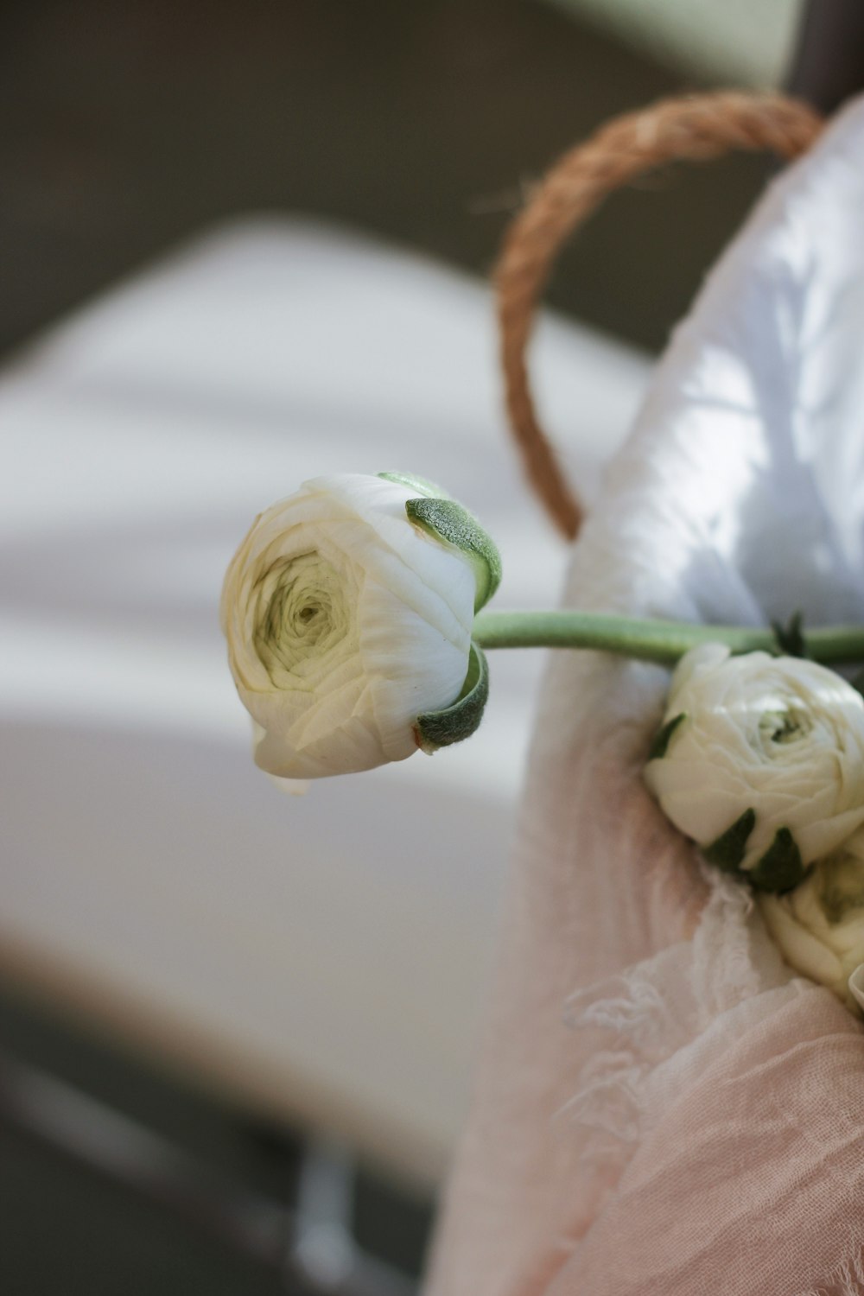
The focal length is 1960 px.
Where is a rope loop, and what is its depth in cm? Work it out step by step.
Position in the image: (583, 196)
Edges: (509, 422), (723, 91)
Size in the image = sqrt((723 - 509)^2 + (422 - 91)^2) = 394 px
Physical size: about 8.5 cm
Depth = focal length * physical size / size in the image = 1960 * 8.5 / 394 = 42.3 cm
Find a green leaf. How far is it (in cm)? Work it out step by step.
Position in the image: (461, 539)
Edges: (425, 497), (498, 583)
Size in the image = sqrt((498 - 425)^2 + (583 - 497)^2) = 113 px
Physical size: about 1.5 cm
Depth = focal length * physical size / size in the image = 1960 * 1.5 / 113 = 26.0 cm
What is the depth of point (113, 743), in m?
0.582
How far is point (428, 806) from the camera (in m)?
0.566
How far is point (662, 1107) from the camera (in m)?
0.298
